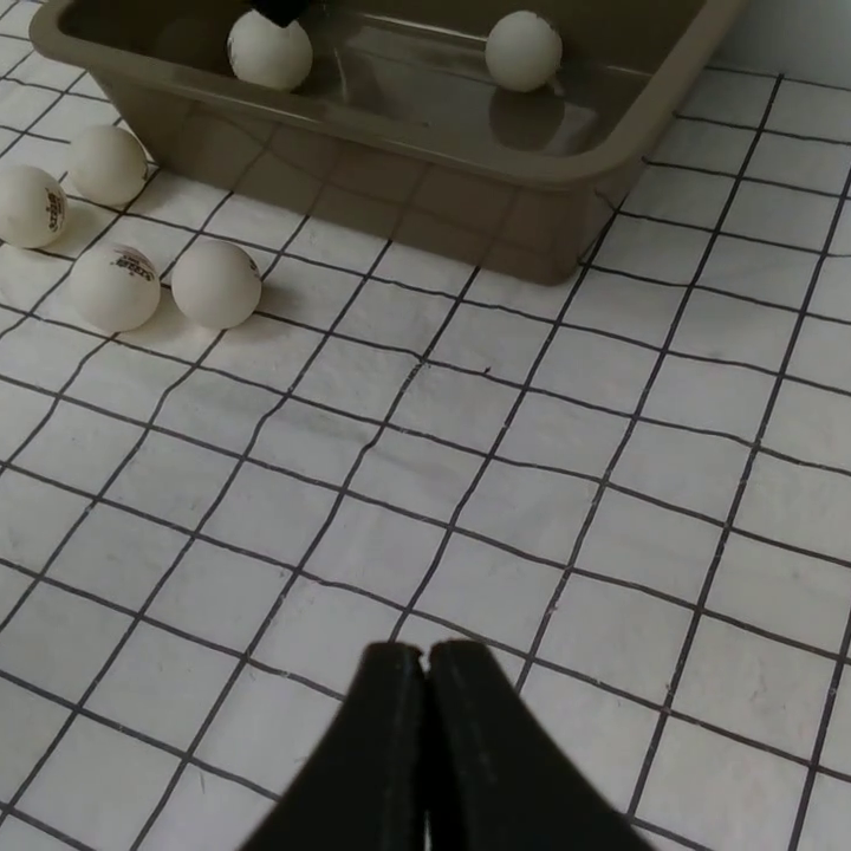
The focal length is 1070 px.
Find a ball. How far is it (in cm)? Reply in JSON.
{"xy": [215, 275], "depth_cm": 48.6}
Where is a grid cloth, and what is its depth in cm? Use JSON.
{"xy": [20, 551], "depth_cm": 44.4}
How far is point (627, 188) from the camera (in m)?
0.52
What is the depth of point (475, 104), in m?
0.59
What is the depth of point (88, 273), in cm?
49.5
